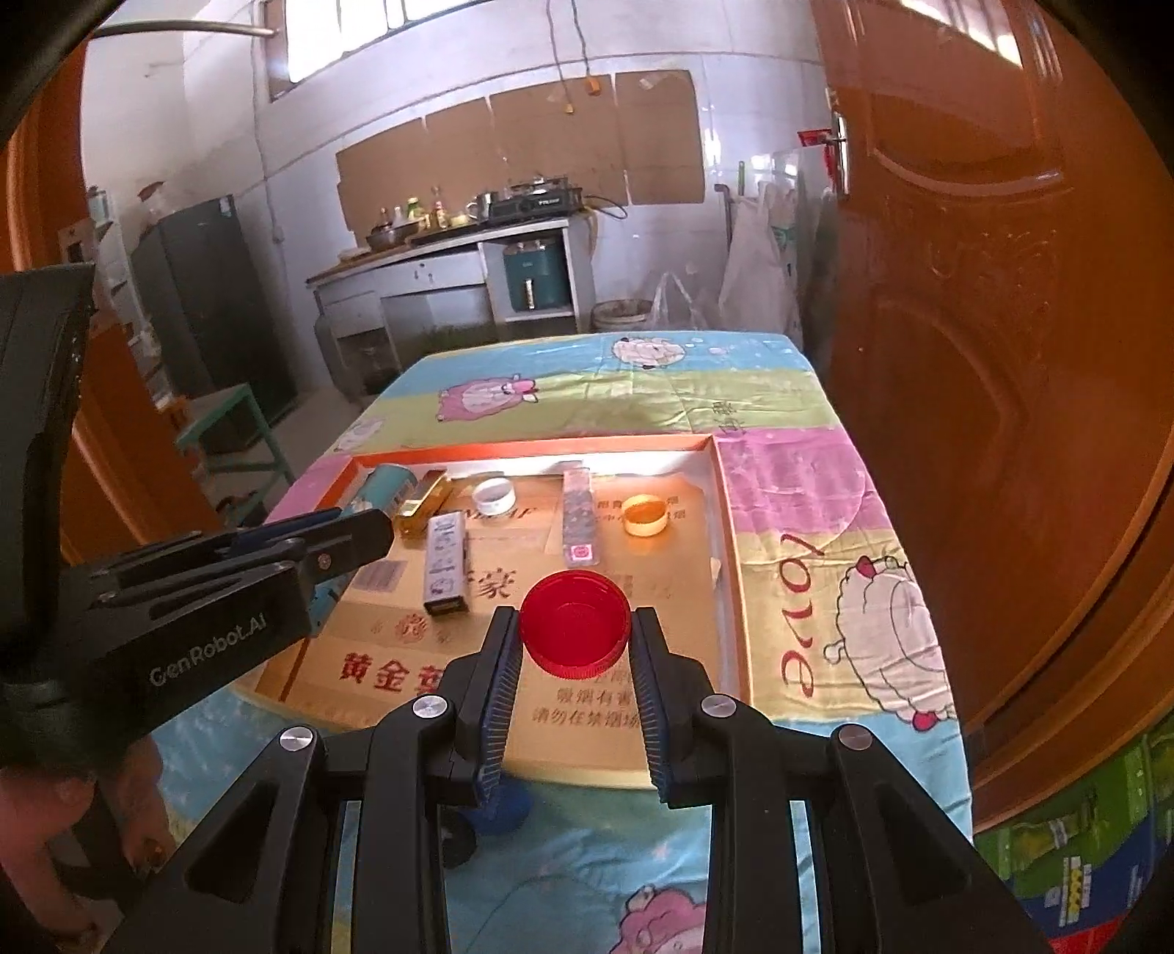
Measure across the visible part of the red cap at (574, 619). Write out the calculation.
Actual span: about 3.1 cm
Edges: (574, 570), (574, 679)
Apparent span = 679 - 570 = 109 px
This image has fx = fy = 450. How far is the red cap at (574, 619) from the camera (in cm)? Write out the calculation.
Depth = focal length * actual span / apparent span = 450 * 3.1 / 109 = 12.8 cm
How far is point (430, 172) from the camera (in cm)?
165.7
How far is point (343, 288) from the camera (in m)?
1.61
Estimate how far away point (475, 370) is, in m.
0.56
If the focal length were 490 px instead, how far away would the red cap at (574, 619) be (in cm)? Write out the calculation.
Depth = focal length * actual span / apparent span = 490 * 3.1 / 109 = 13.9 cm
